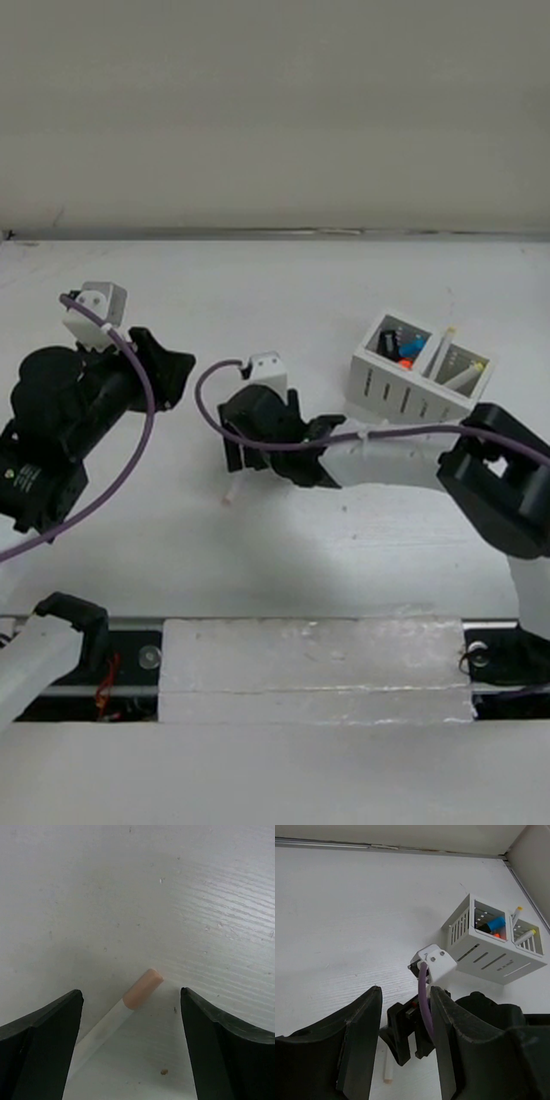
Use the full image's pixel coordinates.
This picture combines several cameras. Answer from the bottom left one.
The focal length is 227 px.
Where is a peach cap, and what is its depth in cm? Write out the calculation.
Location: (140, 990)
Edge pixels: (127, 1006), (158, 972)
Span in the image = sqrt((158 - 127)^2 + (1006 - 972)^2) = 46 px
Real span: about 3.3 cm
Depth = focal length * real span / span in the image = 227 * 3.3 / 46 = 16.3 cm
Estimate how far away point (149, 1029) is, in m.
0.16
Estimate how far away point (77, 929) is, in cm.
16.4
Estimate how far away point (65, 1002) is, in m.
0.12
